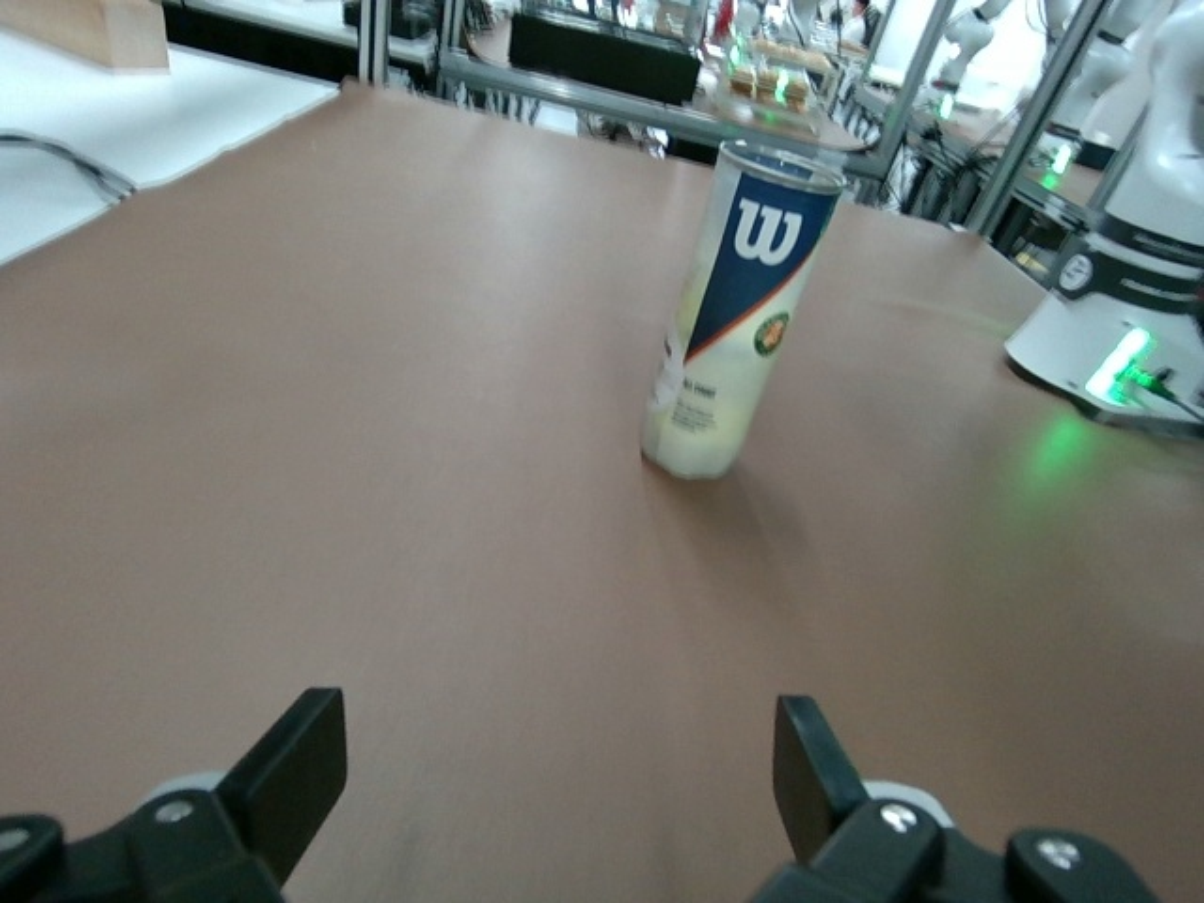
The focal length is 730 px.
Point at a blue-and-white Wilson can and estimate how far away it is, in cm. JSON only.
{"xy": [776, 198], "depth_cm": 40.0}
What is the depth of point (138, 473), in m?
0.40
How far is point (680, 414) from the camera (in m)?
0.49
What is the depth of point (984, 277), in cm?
115.3
